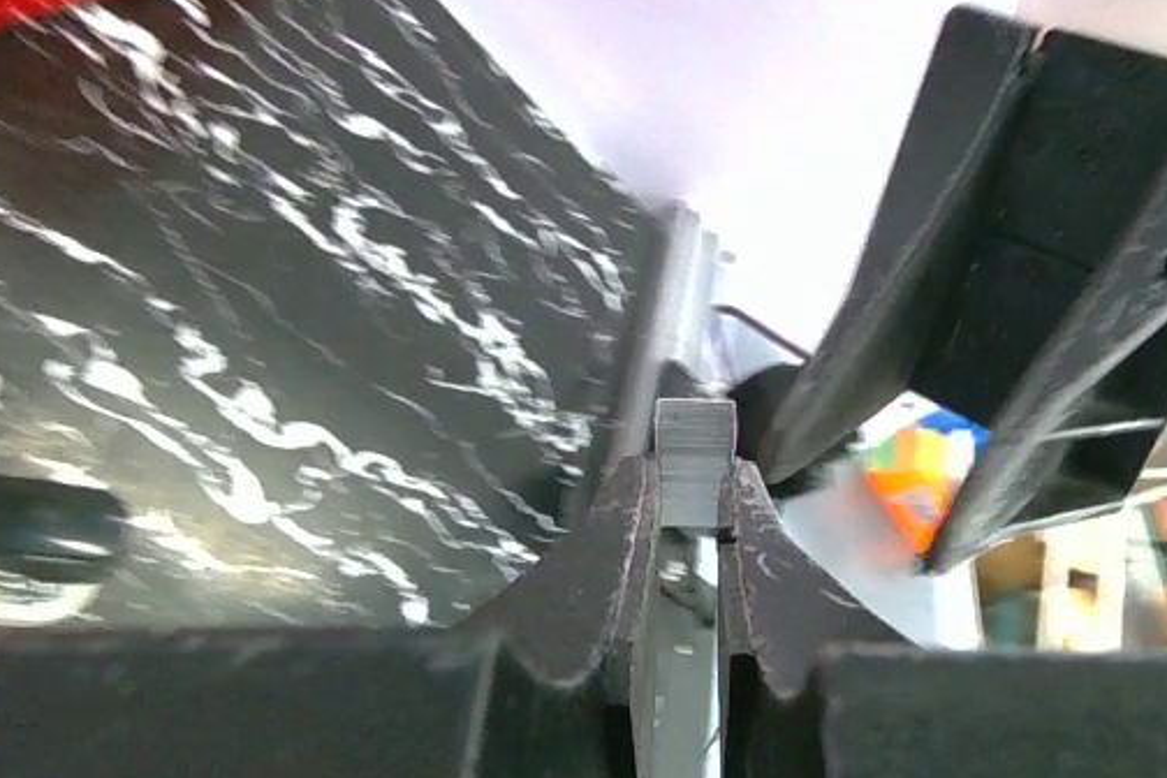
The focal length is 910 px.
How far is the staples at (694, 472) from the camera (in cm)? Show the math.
Real size ≈ 2.3 cm
Edges: (694, 399), (694, 531)
Apparent size = 531 - 399 = 132 px
Distance from the camera = focal length × real size / apparent size = 910 × 2.3 / 132 = 15.9 cm
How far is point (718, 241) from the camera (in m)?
0.92
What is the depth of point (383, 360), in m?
0.51
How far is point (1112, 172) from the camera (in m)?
0.22
